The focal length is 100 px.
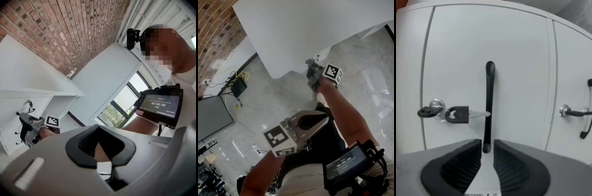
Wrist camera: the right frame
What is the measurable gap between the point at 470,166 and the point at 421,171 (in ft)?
0.17

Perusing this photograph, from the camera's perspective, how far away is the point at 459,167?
70 millimetres

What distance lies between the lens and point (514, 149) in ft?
0.28

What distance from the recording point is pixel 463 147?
0.273 ft

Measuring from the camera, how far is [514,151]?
0.261 feet

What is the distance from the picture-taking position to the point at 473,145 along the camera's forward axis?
9.3 cm

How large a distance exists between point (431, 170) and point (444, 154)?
0.066 ft

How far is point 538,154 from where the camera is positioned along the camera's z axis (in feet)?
0.24

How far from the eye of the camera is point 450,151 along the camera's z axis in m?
0.07

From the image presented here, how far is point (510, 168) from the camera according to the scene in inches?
2.98

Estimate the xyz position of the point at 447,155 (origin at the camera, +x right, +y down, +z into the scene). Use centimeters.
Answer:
(-3.7, 4.6, 6.6)

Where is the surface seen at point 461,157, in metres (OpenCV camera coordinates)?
(-0.027, 0.051, 0.073)

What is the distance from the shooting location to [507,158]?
80mm

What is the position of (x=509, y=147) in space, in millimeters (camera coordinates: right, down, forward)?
(15, 47, 87)
